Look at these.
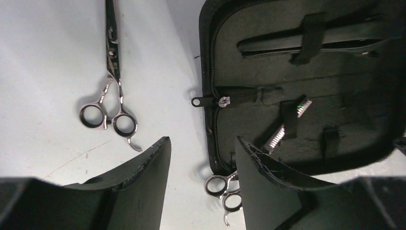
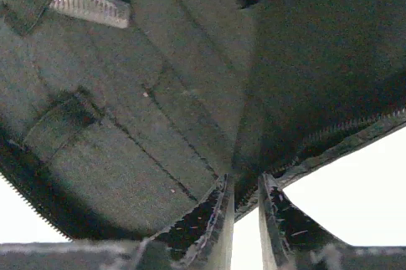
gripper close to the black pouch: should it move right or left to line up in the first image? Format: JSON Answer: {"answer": "right"}
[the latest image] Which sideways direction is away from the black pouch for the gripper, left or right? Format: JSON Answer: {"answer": "left"}
